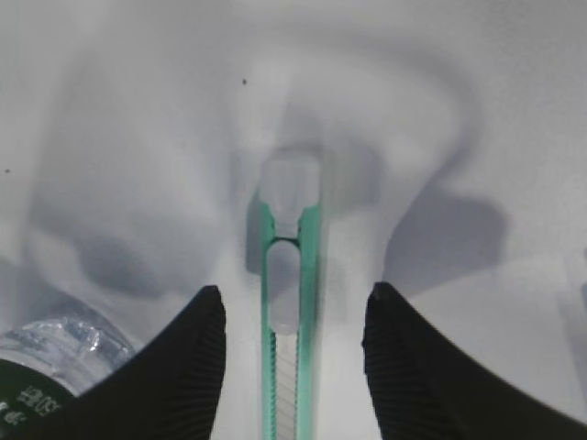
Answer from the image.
the knife at column 289, row 322 depth ... 12.6 centimeters
point column 422, row 280 camera range ... 12.6 centimeters
depth at point column 252, row 234 ... 13.3 centimeters
point column 11, row 87 distance from lens ... 13.5 centimeters
point column 97, row 170 compared to point column 290, row 162, nearer ... point column 290, row 162
